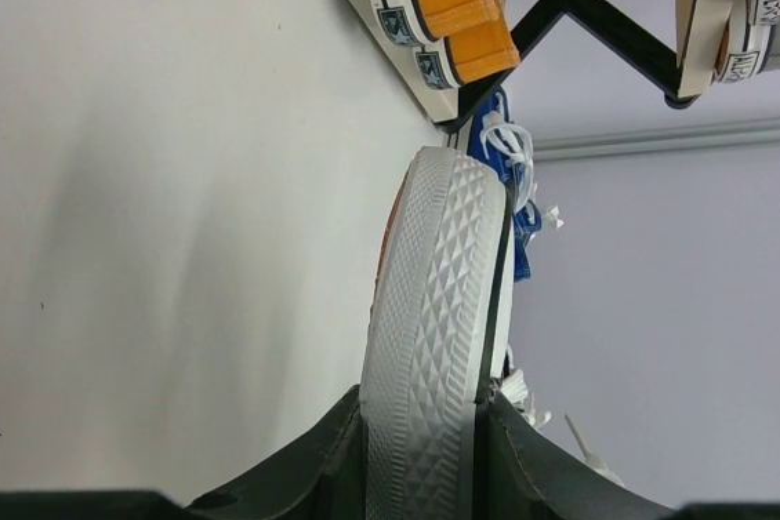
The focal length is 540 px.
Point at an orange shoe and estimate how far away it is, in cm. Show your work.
Location: (412, 20)
Edge pixels: (378, 20), (485, 20)
Span in pixels = 485 - 378 = 107 px
Physical span: about 6.3 cm
Distance = focal length * physical span / span in pixels = 540 * 6.3 / 107 = 31.8 cm
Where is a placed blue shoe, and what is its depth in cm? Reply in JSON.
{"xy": [501, 144], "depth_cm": 54.7}
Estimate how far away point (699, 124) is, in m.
0.82
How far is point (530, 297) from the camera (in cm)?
84.4
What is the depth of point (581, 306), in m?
0.81
